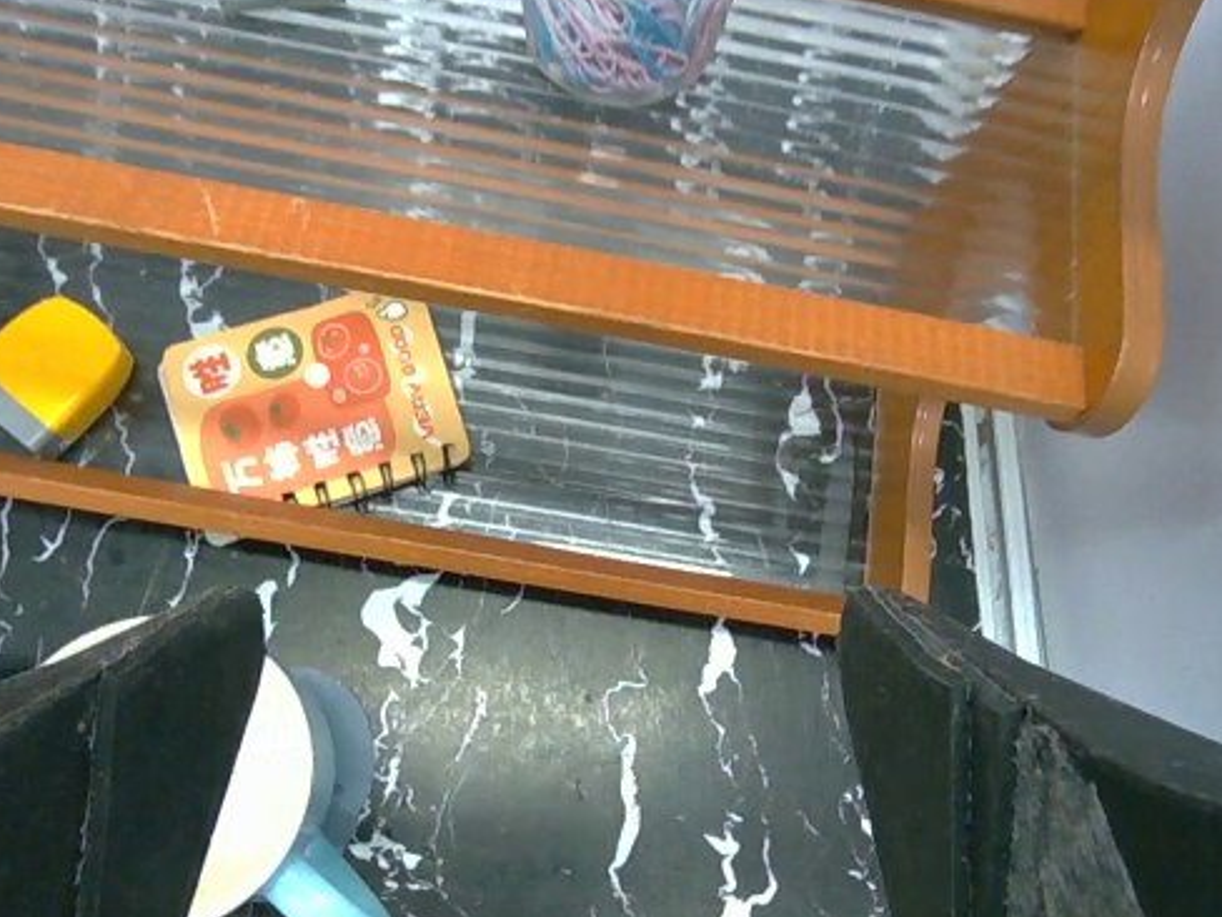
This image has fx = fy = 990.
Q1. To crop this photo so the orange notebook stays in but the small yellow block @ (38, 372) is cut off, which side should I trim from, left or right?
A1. left

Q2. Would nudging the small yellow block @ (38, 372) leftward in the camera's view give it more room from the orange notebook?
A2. yes

